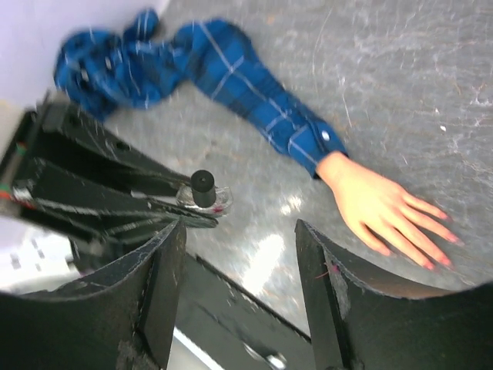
[request] Compare the depth of the black cylindrical cap and the plaid shirt. Which is farther? Reply in plain English.
[reply] Given the black cylindrical cap and the plaid shirt, the farther one from the lens is the plaid shirt.
[request] How much jaw opening does the black cylindrical cap require? Reply in plain English.
[reply] The width across the black cylindrical cap works out to 13 mm.
